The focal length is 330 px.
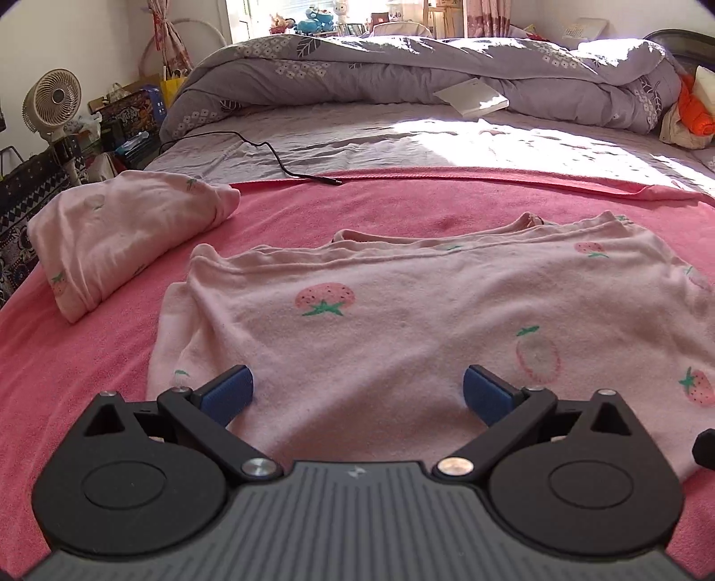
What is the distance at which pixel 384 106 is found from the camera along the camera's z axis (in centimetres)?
74.0

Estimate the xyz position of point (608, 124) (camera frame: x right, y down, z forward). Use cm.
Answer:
(72.4, -48.4, 67.7)

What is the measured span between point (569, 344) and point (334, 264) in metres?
0.15

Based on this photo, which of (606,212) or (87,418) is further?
(606,212)

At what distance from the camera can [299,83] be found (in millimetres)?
748

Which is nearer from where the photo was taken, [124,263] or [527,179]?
[124,263]

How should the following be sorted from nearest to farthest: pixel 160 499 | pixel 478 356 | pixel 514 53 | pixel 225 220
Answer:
pixel 160 499 → pixel 478 356 → pixel 225 220 → pixel 514 53

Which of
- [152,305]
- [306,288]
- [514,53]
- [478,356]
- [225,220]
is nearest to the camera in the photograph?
[478,356]

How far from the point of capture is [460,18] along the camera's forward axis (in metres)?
1.54

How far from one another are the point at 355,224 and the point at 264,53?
768 millimetres

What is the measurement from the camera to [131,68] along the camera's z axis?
60.94 inches

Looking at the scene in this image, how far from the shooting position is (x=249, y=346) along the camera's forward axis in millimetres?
166

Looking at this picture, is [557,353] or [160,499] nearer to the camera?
[160,499]

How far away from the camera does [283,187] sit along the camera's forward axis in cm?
37.8

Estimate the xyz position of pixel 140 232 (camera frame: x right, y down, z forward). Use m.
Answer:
(-0.207, -0.055, 0.265)

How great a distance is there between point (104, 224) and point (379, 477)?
1.140 feet

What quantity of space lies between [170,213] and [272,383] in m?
0.22

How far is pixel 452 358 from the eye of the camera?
0.494ft

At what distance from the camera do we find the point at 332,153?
1.560ft

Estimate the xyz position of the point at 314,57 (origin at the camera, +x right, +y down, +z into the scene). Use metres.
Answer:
(-0.118, -0.617, 0.720)

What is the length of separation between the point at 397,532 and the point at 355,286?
0.16 metres

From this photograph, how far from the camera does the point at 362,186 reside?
361 mm

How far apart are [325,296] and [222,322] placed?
5.9 cm
